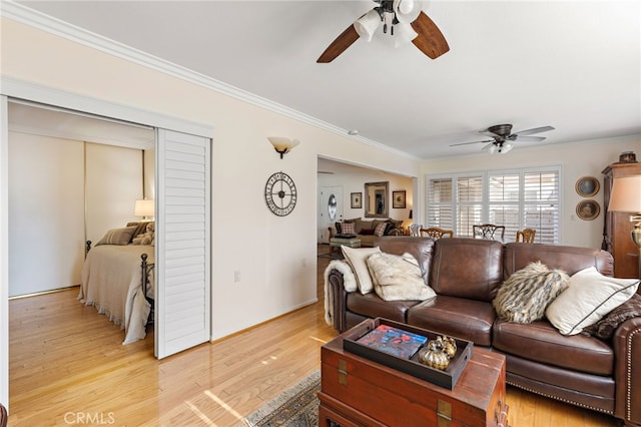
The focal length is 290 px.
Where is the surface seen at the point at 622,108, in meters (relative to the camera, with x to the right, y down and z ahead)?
(3.58, -1.24, 3.43)

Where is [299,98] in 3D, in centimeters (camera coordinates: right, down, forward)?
(-23, -126, 318)

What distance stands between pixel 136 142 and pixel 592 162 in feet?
26.4

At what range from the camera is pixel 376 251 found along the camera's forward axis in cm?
312

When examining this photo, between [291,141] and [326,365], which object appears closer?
[326,365]

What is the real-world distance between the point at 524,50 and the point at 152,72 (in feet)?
9.69

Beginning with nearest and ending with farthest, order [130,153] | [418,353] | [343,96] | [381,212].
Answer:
[418,353] → [343,96] → [130,153] → [381,212]

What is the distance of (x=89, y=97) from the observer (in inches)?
81.2

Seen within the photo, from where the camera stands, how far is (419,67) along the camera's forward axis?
2.48 meters

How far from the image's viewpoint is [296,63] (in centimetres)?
242

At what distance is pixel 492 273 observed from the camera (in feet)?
8.84

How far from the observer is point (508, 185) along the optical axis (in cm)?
581

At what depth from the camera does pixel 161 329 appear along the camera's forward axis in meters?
2.50

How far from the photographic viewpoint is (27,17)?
1812 millimetres

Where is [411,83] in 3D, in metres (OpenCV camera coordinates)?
(0.88, -1.25, 2.79)

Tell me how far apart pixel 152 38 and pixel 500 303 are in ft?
10.8

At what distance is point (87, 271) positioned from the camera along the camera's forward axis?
12.8 feet

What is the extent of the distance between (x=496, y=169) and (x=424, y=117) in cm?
309

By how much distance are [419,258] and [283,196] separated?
67.1 inches

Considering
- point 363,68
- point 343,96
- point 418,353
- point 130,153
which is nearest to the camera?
point 418,353

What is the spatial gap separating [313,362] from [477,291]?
1635mm

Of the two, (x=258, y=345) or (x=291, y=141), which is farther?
(x=291, y=141)
